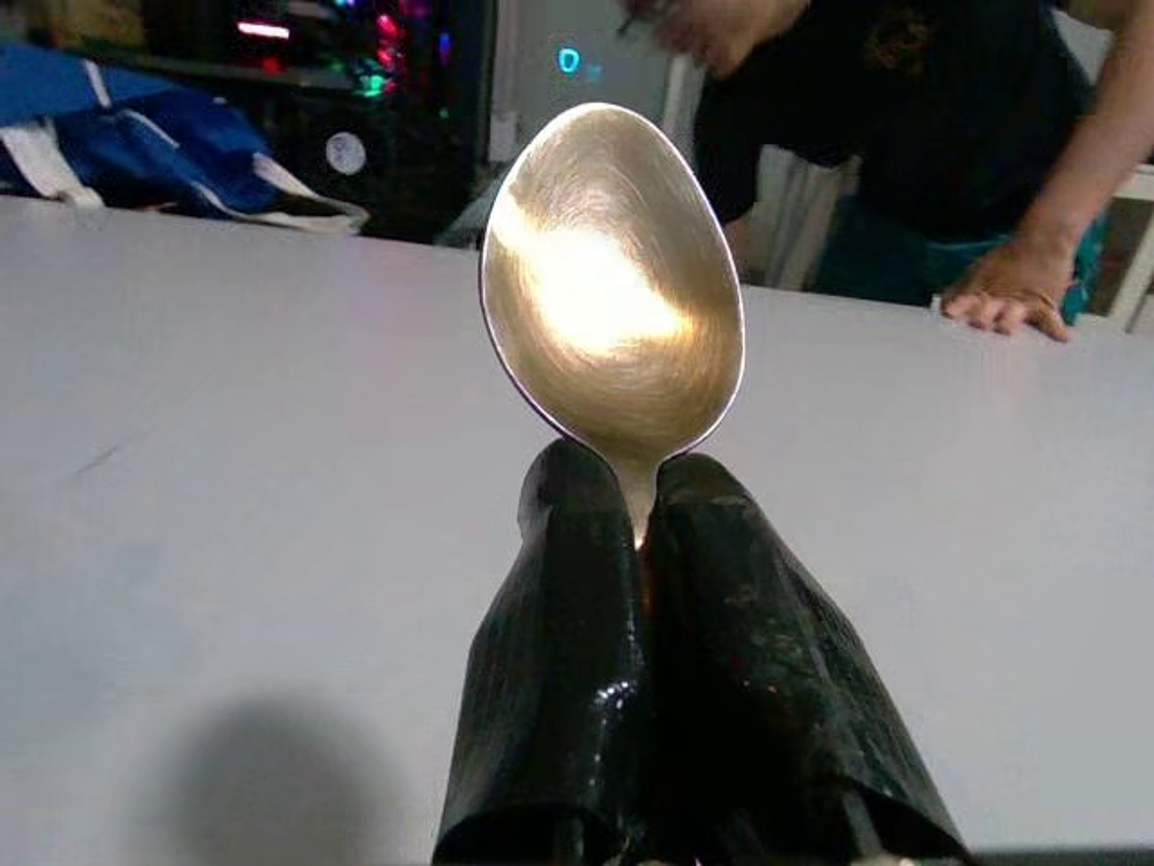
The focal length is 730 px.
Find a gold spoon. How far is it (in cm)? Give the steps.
Pixel: (613, 298)
Edges: (512, 164), (720, 420)
Apparent size = √((720 - 512)² + (420 - 164)²) = 330 px
Physical size ≈ 5.2 cm
Depth = focal length · physical size / apparent size = 730 · 5.2 / 330 = 11.5 cm
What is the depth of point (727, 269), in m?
0.131
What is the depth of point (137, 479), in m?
0.244
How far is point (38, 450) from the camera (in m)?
0.254
